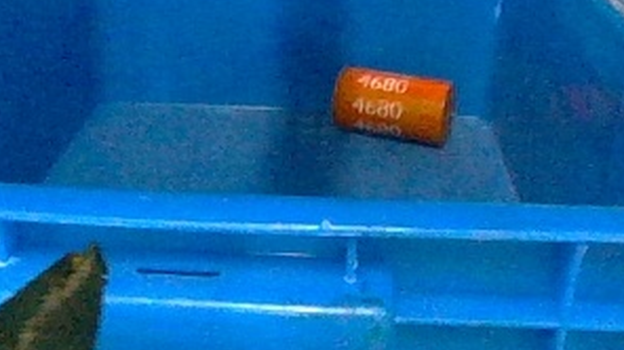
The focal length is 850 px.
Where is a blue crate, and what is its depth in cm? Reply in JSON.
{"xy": [458, 329], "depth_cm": 21.6}
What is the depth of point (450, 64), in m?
0.617
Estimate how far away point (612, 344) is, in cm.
21.6
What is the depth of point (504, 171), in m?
0.554
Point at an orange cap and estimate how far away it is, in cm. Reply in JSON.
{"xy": [407, 108], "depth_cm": 57.3}
